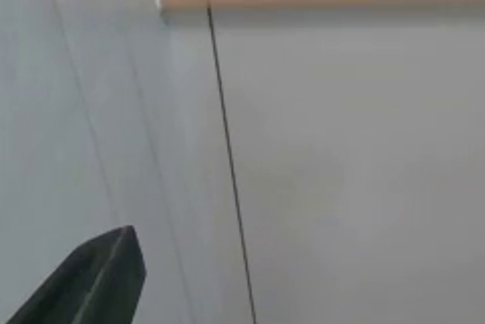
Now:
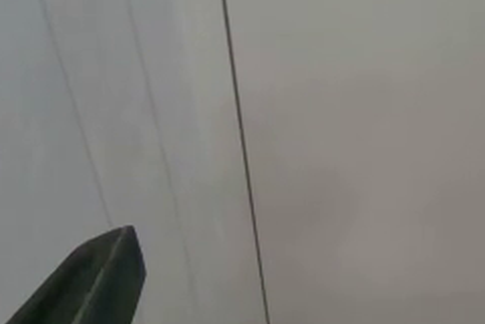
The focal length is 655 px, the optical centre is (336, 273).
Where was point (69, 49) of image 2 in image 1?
[148, 320]
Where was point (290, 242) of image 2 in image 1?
out of view
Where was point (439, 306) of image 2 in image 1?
out of view
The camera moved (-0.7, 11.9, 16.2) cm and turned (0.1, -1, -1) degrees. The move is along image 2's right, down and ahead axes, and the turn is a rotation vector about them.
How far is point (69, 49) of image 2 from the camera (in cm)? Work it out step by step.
Match in image 1: (148, 320)
Lens distortion: small
Corrected for the turn = (148, 320) rotated by (-0.1, 1, 1) degrees = (159, 318)
Shift in y = 318 − 49 = 269 px
Pixels from centre = 318 − 273 = 45 px
Depth = (focal length × move down − pixels from centre × move ahead) ÷ shift = (655 × 11.9 − 45 × 16.2) ÷ 269 = (7794.5 − 729) ÷ 269 = 7065.5 ÷ 269 = 26.3 cm
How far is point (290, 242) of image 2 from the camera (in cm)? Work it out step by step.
Match in image 1: out of view, so can't triangulate
Estimated depth ≈ 59.4 cm
